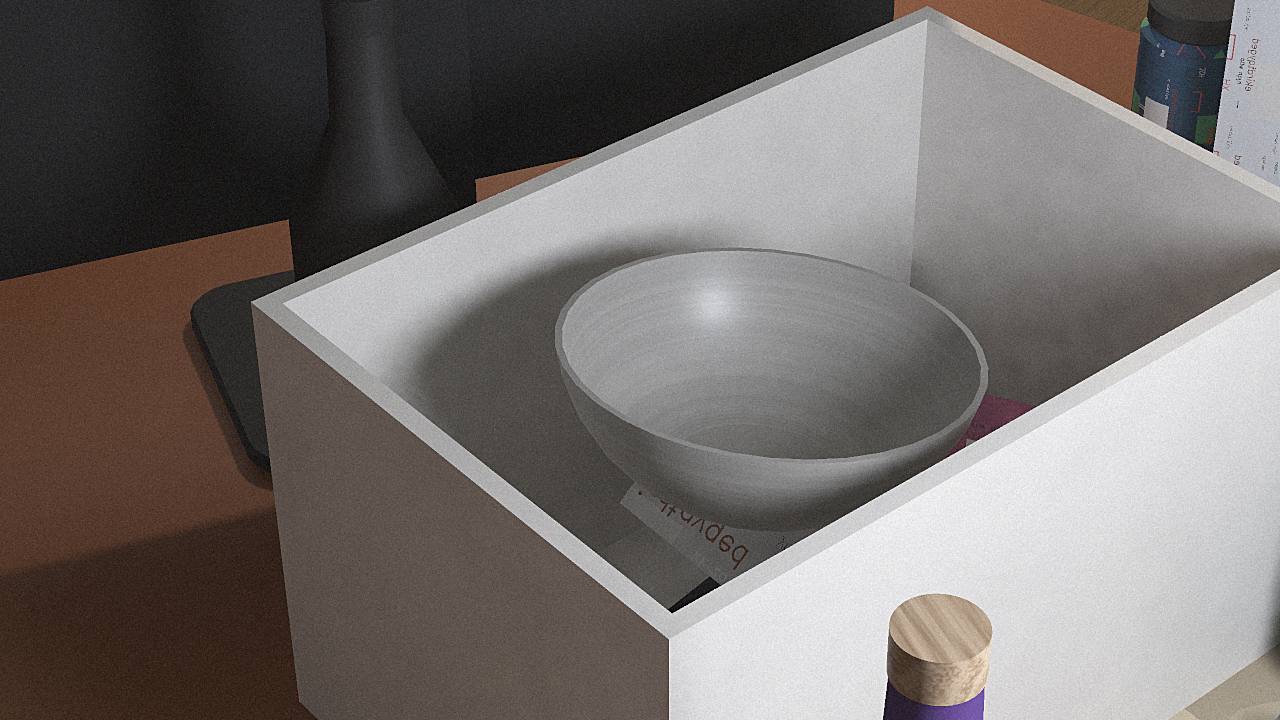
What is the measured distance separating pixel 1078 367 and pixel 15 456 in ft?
1.76

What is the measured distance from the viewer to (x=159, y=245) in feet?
4.18

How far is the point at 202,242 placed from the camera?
1458 mm

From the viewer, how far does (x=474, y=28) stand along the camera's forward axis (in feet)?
4.17

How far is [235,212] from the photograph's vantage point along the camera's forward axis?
50.36 inches

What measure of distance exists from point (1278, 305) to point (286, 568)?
43.1 cm

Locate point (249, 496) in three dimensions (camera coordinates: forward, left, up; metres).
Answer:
(1.273, 0.195, -0.068)

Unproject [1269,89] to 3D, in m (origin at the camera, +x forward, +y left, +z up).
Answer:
(1.298, -0.320, 0.138)

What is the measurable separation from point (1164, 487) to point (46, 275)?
68.2 centimetres

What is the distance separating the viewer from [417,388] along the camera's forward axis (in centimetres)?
109.5

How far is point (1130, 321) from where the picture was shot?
3.860ft

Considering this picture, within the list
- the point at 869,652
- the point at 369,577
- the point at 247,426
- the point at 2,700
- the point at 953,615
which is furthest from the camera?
the point at 247,426

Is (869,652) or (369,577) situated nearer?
(869,652)

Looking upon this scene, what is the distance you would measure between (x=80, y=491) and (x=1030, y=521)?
0.52 m

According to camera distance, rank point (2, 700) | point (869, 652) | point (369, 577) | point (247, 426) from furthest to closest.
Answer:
point (247, 426) → point (2, 700) → point (369, 577) → point (869, 652)

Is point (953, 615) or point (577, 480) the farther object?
point (577, 480)

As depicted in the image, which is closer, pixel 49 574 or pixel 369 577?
pixel 369 577

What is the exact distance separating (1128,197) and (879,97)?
0.13m

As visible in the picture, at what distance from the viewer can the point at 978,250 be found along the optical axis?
1.24 metres

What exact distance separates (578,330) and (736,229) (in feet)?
0.54

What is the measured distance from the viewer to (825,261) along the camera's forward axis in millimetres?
1091

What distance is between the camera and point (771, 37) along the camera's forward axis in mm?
1342

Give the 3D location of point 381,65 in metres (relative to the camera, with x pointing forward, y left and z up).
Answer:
(1.079, 0.109, 0.125)
